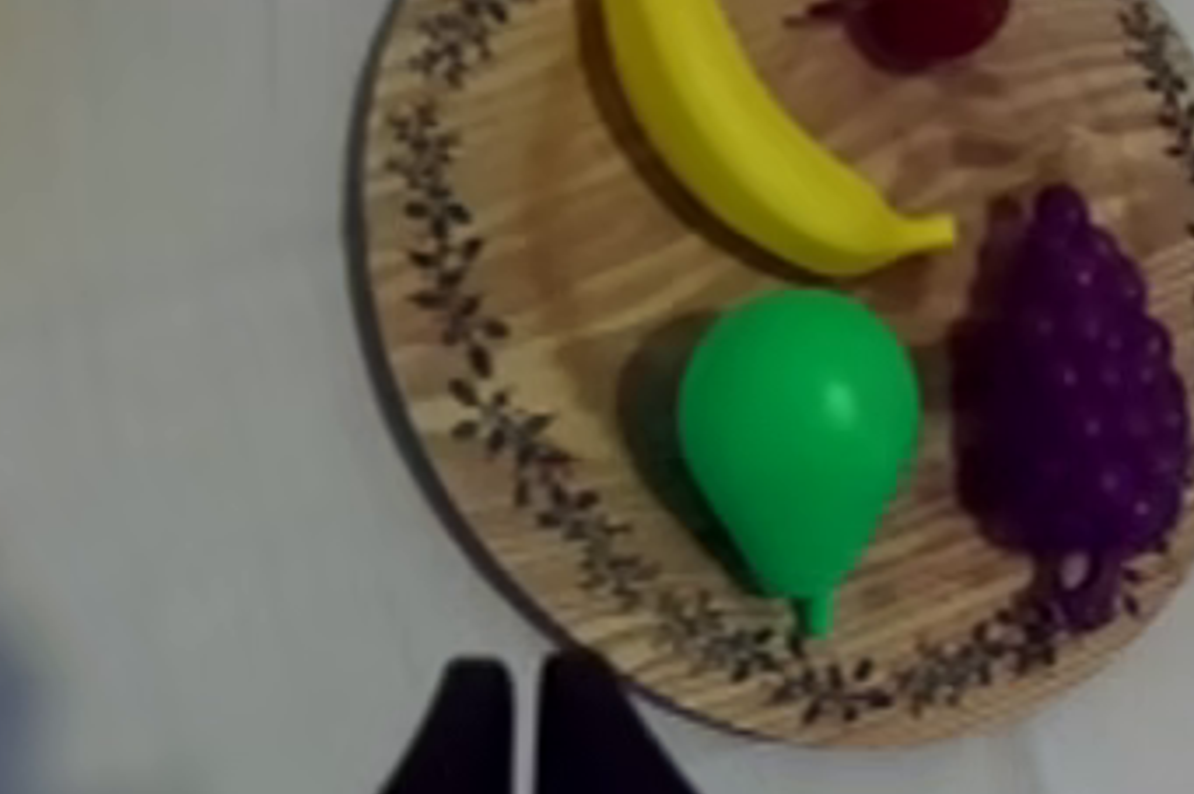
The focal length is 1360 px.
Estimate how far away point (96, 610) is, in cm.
37.5
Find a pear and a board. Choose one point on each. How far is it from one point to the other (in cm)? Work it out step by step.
Pear: at (800, 417), depth ≈ 37.0 cm
Board: at (425, 208), depth ≈ 40.3 cm
Difference across the image ≈ 12.3 cm
Depth difference = 40.3 - 37.0 = 3.3 cm
Total distance = √(difference across the image² + depth difference²) = √(12.3² + 3.3²) = 12.7 cm
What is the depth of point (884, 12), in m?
0.427
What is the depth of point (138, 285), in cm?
39.1
